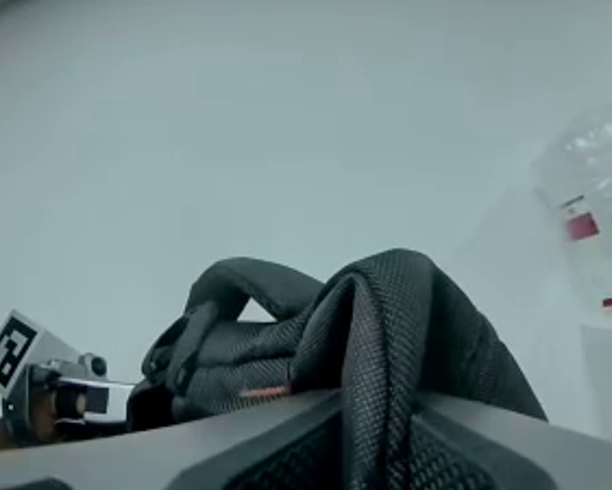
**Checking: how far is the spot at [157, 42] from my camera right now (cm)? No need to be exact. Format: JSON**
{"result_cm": 102}

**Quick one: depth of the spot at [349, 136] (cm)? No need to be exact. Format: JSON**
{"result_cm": 91}

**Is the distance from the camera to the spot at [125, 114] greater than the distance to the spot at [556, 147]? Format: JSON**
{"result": true}

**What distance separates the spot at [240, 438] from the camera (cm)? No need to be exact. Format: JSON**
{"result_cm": 8}

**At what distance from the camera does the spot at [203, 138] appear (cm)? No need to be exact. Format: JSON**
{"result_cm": 93}

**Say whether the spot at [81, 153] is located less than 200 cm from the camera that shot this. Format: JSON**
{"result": true}

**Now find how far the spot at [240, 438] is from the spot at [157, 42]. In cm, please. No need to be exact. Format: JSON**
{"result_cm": 130}

